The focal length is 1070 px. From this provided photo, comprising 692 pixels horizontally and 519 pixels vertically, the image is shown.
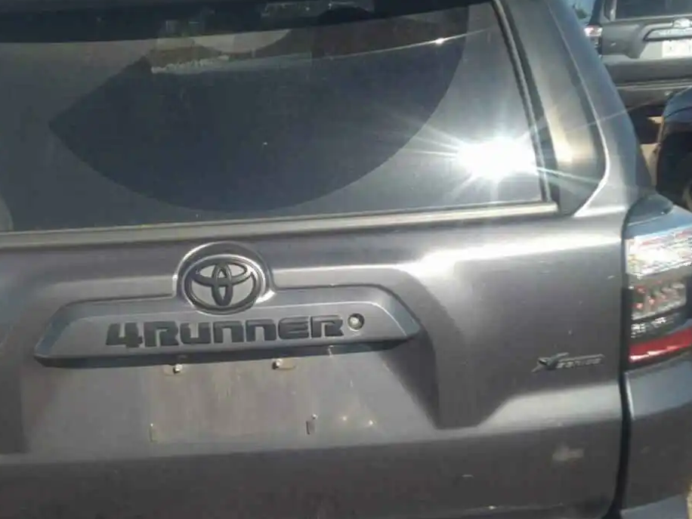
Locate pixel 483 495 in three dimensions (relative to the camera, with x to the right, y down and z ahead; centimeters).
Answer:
(27, 47, 217)

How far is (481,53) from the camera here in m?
2.30

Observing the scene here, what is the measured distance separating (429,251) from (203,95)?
573mm

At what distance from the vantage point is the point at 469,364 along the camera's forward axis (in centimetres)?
211

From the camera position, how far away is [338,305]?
2045 mm

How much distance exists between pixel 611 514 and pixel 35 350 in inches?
48.3

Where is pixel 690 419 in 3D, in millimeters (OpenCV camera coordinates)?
(712, 334, 2286)

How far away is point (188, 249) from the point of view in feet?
6.70

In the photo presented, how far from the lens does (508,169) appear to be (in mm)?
2237

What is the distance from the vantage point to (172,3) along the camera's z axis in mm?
2182

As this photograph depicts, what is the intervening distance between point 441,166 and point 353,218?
0.76ft

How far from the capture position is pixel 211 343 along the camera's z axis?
6.60 feet

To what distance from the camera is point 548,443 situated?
7.12ft

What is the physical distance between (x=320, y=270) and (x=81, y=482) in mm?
623

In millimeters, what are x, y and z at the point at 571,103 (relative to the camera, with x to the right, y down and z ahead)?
(463, -322, 2289)

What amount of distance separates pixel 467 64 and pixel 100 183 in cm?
80

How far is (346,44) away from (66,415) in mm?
951

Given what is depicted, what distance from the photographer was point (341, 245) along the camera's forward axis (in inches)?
81.5
